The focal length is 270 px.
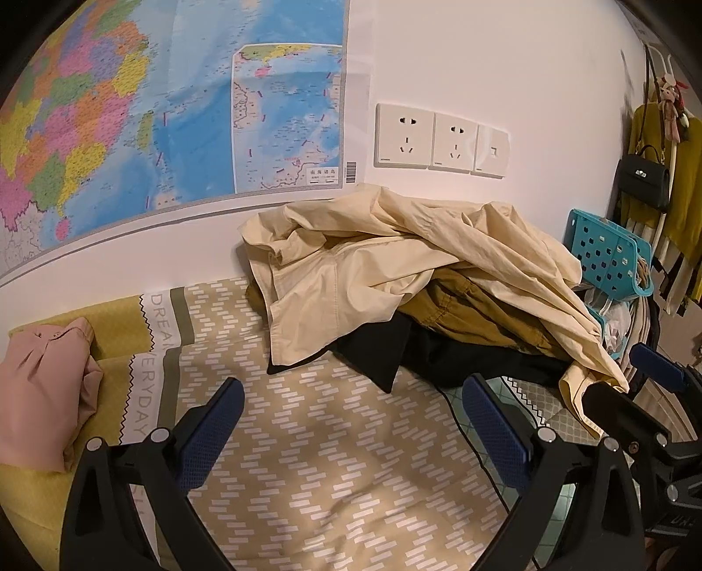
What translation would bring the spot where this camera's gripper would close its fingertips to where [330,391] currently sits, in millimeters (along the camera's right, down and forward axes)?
(-21, 65, 144)

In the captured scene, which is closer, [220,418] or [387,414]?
[220,418]

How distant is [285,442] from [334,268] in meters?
0.176

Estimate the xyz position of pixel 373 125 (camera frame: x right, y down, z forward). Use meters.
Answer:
(0.032, -0.236, 0.319)

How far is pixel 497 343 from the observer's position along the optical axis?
27.3 cm

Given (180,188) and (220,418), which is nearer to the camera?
(220,418)

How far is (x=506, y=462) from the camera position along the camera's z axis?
0.064 m

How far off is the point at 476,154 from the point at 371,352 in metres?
0.374

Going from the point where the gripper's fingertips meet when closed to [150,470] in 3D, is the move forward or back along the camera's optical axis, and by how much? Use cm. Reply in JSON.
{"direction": "back", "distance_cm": 8.6}

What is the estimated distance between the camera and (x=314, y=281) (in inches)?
10.29

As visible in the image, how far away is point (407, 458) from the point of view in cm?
21.1

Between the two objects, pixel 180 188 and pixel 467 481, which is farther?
pixel 180 188

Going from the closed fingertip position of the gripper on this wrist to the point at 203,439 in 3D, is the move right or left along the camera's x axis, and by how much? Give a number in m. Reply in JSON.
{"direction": "left", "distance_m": 0.047}

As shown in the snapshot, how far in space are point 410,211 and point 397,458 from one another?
243mm

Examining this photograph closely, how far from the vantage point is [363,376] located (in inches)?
11.35

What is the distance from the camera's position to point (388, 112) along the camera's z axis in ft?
1.022

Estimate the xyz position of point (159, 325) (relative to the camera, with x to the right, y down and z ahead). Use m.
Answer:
(-0.286, 0.042, 0.333)

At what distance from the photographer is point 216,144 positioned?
27.1cm

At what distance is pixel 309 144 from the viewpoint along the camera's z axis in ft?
1.022

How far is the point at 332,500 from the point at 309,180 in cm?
36.6

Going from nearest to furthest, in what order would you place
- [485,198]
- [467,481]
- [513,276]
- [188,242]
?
[467,481], [513,276], [188,242], [485,198]

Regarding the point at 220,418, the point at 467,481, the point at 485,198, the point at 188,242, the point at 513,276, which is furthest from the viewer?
the point at 485,198

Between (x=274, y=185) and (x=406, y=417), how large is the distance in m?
0.322

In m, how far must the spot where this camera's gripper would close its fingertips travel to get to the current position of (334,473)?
0.138

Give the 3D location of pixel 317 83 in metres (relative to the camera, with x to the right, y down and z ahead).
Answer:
(-0.041, -0.271, 0.264)

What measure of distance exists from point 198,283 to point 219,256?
55mm

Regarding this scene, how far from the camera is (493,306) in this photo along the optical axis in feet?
0.880
